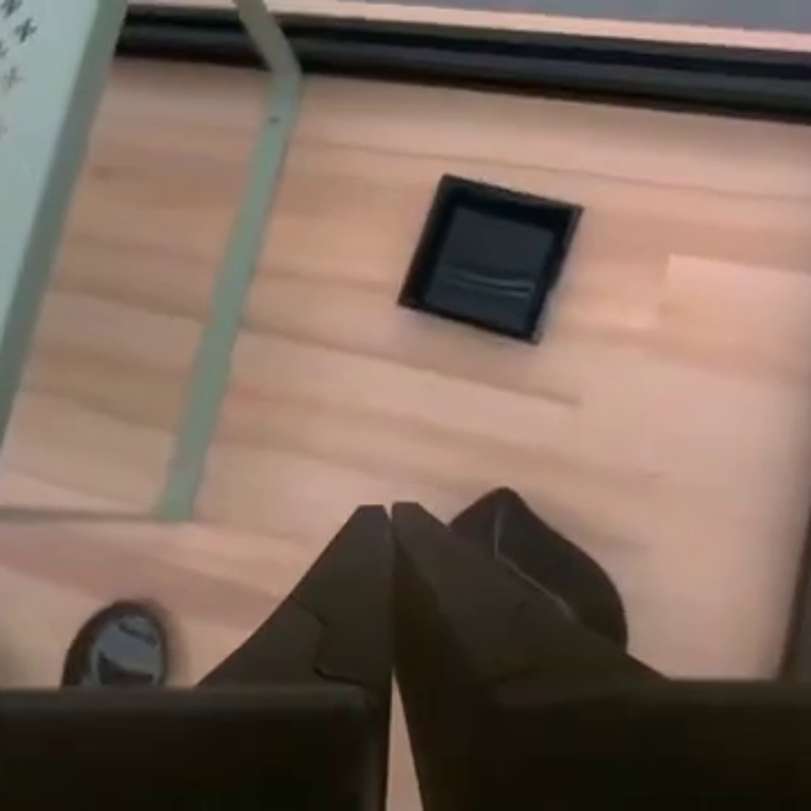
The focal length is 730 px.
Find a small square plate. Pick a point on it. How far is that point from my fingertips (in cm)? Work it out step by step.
Where the fingertips would meet: at (394, 535), depth ≈ 10.9 cm
Small square plate: at (489, 257), depth ≈ 31.9 cm
Forward = object depth − fingertip depth = 31.9 − 10.9 = 21.0 cm
Right of the fingertips ≈ 6.2 cm
Down from the fingertips ≈ -8.5 cm
Distance = √(forward² + right² + down²) = √(21.0² + 6.2² + (-8.5)²) = 23.5 cm
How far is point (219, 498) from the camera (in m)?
0.34
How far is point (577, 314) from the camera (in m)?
0.31
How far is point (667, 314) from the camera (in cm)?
29.8
